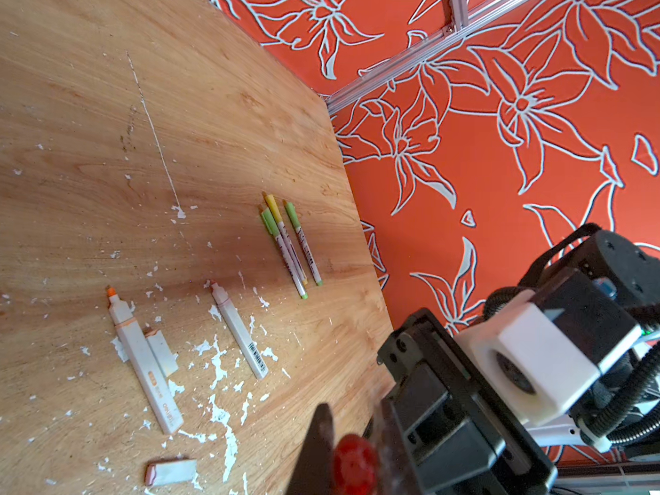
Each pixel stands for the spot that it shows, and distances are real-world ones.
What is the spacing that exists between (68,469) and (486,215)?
81.4 centimetres

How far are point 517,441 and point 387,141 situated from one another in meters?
0.816

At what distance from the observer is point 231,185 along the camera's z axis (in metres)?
0.436

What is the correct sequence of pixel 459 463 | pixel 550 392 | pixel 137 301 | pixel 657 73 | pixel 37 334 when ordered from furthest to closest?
pixel 657 73 > pixel 137 301 > pixel 37 334 > pixel 459 463 > pixel 550 392

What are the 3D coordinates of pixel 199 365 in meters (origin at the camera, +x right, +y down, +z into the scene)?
(-0.125, 0.107, 0.317)

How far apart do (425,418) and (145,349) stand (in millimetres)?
227

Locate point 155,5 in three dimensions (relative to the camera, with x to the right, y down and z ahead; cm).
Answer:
(-22.4, -29.1, 41.1)

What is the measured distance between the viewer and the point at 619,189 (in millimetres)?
645

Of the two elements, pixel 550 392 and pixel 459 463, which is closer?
pixel 550 392

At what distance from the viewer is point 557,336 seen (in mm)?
108

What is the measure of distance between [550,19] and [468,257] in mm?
553

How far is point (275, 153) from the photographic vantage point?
1.846ft

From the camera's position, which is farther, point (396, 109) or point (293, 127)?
point (396, 109)

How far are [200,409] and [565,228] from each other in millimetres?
784

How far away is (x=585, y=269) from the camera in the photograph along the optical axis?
176mm

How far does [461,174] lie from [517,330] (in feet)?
2.510

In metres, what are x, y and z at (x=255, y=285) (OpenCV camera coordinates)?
(-0.095, 0.045, 0.418)

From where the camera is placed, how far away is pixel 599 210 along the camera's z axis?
0.663 meters

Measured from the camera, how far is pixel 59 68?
0.939ft

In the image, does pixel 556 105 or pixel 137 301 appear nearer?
pixel 137 301

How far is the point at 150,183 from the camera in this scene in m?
0.330

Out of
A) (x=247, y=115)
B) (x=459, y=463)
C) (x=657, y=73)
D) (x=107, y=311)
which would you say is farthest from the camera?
(x=657, y=73)

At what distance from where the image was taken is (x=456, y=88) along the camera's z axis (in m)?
0.798
